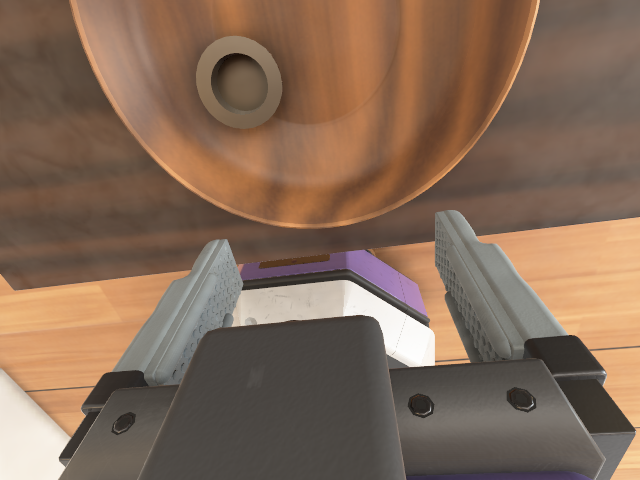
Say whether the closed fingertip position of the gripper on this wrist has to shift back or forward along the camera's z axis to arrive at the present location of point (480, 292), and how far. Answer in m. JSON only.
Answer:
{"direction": "back", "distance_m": 0.059}

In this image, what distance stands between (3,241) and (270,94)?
0.911ft

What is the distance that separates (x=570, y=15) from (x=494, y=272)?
183mm

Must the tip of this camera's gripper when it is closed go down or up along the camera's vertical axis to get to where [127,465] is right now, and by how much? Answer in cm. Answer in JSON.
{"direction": "down", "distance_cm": 3.7}

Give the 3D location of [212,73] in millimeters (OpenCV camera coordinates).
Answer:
(-61, -94, 188)

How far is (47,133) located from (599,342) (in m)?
1.181

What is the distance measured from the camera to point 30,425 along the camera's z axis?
1.120 m

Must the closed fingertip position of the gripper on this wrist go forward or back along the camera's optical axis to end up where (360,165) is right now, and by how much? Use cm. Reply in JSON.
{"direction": "forward", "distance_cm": 6.5}

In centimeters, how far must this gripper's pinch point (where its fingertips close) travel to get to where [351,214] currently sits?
6.1

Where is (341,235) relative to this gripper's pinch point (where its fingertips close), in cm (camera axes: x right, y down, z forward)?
(1.2, -0.9, 11.3)

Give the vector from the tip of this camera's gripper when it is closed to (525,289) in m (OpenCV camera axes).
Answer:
(0.054, 0.009, -0.062)

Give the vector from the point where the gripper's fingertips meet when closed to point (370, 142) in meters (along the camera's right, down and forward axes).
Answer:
(0.027, -0.069, 0.059)

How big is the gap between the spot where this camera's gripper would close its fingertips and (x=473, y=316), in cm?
6.9

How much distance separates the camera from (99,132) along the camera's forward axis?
23.6 cm

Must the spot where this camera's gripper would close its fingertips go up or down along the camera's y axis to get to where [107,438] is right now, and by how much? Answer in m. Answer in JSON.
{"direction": "down", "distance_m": 0.035}

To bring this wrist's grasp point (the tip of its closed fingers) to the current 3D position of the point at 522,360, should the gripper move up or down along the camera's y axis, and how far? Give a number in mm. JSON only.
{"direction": "down", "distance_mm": 19}

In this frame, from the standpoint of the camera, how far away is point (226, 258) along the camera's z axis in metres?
0.151

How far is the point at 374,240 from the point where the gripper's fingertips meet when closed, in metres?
0.120

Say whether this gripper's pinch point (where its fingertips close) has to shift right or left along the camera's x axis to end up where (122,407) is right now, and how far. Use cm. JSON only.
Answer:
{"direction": "left", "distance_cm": 4.9}

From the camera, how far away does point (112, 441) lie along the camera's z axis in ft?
0.219
